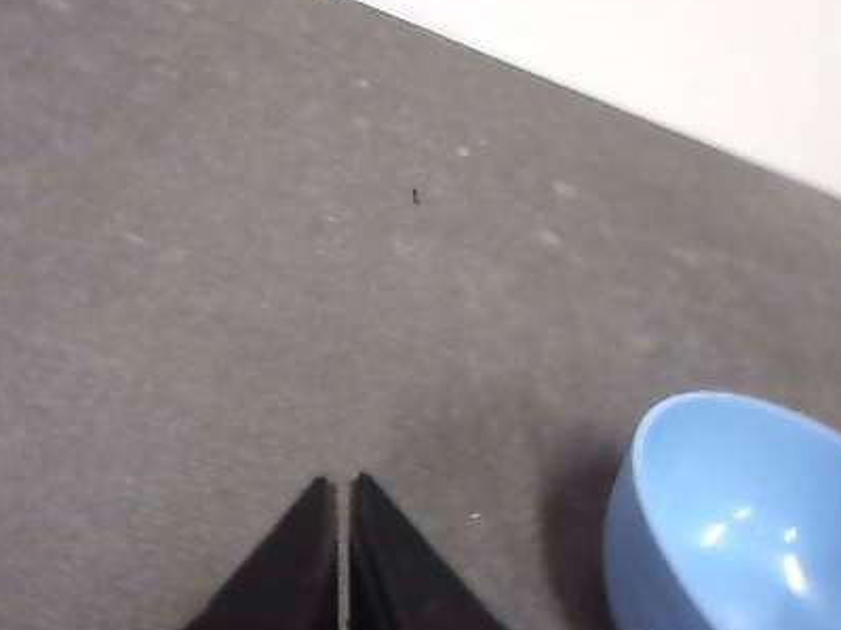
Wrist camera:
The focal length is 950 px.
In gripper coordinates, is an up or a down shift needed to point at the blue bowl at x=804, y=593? down
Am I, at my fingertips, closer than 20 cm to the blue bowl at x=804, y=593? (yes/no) no
